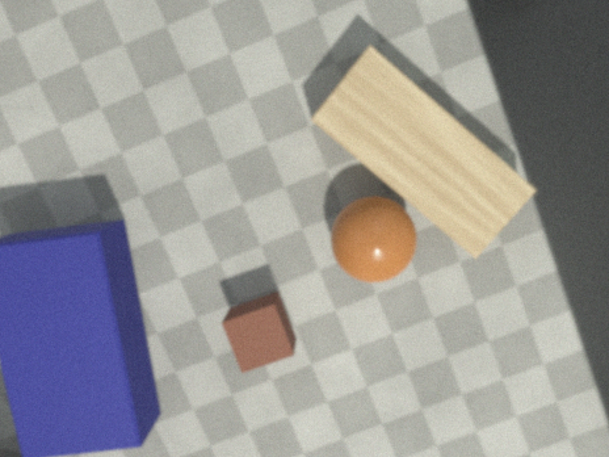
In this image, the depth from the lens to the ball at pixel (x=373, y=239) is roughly three hundred seventeen millimetres.
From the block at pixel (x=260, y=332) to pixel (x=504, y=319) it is one hundred thirty-three millimetres.
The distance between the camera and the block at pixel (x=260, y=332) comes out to three hundred forty millimetres.
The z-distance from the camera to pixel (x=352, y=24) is three hundred forty-five millimetres.
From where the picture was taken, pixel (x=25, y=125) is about three hundred fifty-eight millimetres away.
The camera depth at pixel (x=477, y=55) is three hundred forty-five millimetres.
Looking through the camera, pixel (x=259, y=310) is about three hundred thirty-eight millimetres away.
